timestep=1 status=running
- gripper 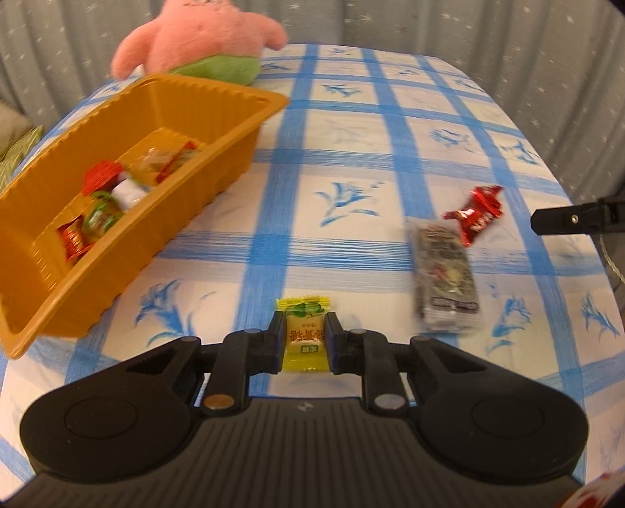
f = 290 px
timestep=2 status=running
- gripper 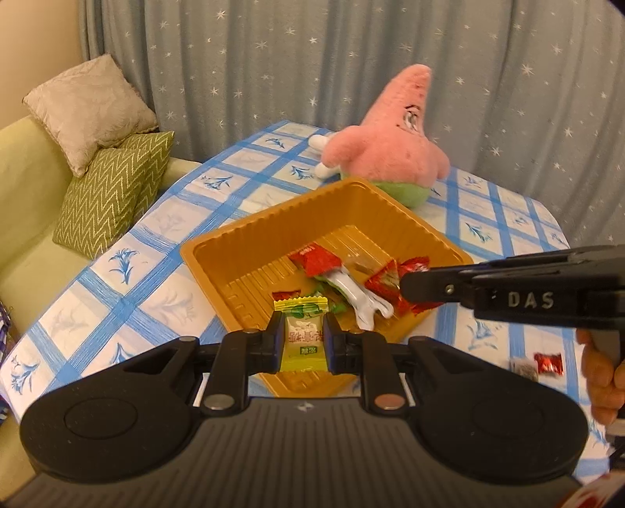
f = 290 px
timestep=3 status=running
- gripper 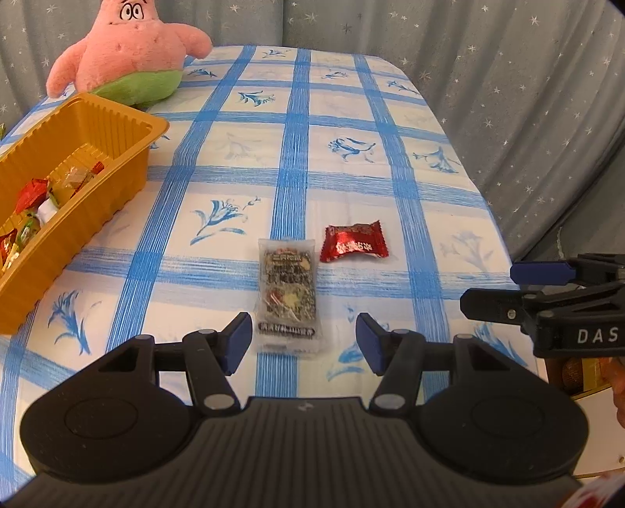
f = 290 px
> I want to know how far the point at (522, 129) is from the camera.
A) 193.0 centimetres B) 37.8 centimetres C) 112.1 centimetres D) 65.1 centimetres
D
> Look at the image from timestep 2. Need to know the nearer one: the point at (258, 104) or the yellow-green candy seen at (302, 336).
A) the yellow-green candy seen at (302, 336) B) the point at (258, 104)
A
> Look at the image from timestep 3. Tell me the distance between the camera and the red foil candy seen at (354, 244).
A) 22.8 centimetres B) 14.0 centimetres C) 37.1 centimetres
A
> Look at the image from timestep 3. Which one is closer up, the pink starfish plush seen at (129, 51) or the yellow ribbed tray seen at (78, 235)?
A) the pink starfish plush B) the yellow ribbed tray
B
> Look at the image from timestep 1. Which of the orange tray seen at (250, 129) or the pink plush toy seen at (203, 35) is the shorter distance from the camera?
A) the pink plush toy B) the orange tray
B
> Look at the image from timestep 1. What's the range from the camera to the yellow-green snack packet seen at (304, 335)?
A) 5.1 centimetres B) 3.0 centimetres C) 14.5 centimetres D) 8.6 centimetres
C
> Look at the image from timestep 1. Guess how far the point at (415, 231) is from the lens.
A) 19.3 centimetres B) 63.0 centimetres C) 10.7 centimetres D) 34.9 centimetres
A
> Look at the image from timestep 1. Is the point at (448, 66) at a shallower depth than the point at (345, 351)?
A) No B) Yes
A
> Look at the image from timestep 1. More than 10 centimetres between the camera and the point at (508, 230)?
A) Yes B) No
A
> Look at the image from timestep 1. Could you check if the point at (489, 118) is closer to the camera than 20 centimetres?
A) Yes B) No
B
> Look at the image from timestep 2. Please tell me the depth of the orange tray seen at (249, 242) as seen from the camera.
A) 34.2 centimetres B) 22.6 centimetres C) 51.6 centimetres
A
